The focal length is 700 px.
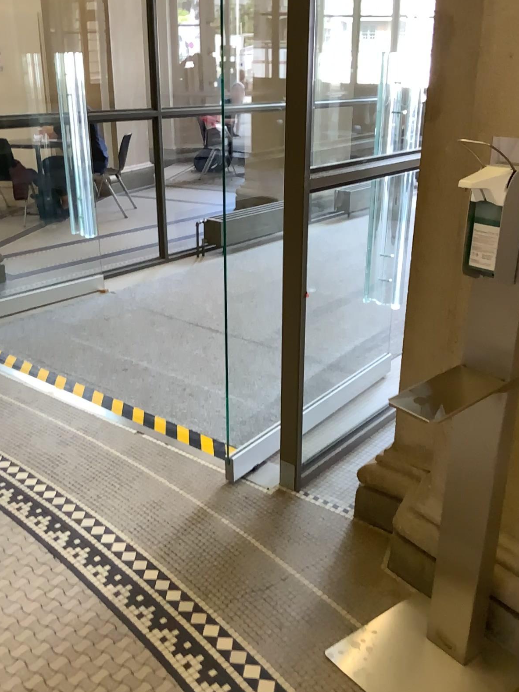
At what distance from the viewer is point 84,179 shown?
463cm

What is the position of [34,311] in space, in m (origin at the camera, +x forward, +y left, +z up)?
(4.49, 1.43, 0.22)

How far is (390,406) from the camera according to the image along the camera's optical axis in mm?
3328

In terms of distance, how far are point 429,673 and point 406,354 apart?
3.14ft

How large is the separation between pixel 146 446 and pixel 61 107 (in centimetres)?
259

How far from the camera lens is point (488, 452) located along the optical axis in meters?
1.65

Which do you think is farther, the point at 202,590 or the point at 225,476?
the point at 225,476

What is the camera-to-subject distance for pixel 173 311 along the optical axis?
14.7 ft

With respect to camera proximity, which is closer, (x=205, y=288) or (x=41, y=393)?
(x=41, y=393)

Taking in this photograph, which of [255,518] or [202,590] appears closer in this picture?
[202,590]

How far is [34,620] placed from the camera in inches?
79.5

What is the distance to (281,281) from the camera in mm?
2388

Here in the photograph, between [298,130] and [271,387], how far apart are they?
1536mm

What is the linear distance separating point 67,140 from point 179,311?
1.32m

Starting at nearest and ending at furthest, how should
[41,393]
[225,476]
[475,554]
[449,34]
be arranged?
1. [475,554]
2. [449,34]
3. [225,476]
4. [41,393]

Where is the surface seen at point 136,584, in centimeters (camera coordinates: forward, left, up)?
(216, 38, -73)

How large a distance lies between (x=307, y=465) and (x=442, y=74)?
5.00ft

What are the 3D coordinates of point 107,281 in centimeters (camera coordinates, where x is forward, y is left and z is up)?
(492, 106, 45)

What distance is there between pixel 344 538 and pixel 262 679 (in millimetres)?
673

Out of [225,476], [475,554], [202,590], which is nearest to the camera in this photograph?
[475,554]

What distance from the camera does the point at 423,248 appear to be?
6.94ft

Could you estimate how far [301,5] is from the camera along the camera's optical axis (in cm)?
205

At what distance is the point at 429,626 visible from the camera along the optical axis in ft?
6.42
